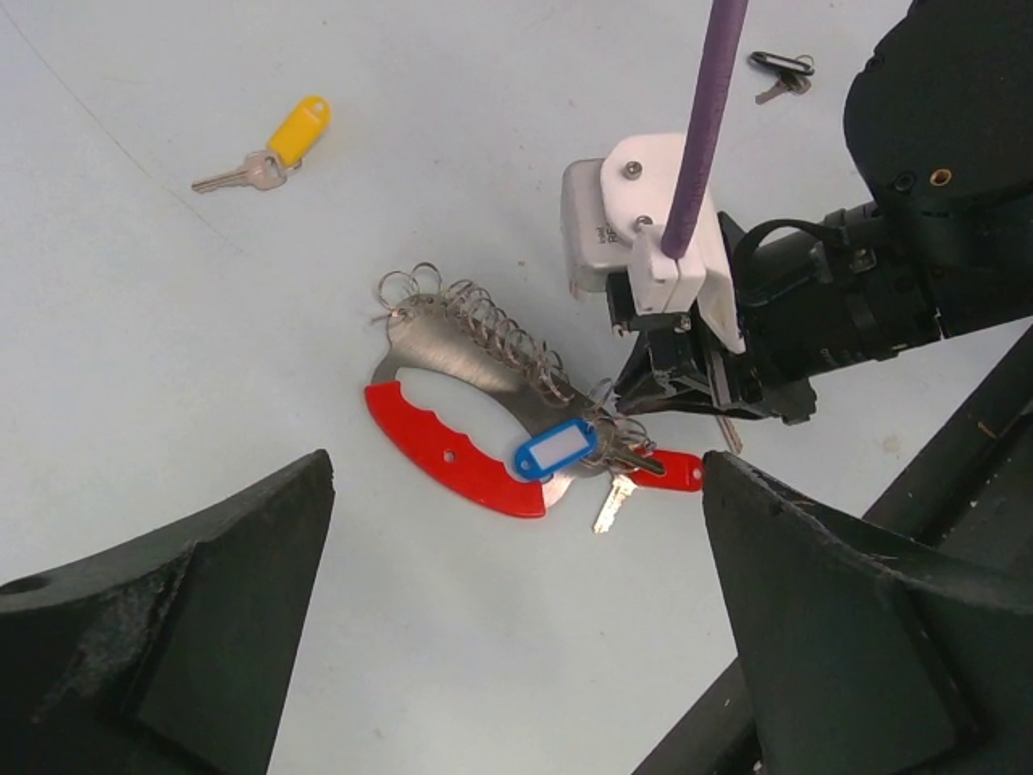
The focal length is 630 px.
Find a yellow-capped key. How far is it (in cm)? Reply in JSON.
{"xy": [307, 121], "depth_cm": 37.3}
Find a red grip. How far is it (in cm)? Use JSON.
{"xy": [443, 451], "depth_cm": 33.7}
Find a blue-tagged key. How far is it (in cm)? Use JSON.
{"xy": [572, 439], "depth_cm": 34.9}
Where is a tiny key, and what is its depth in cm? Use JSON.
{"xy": [263, 170], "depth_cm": 37.2}
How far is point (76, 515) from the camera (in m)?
0.298
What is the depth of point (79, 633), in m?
0.065
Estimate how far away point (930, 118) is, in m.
0.158
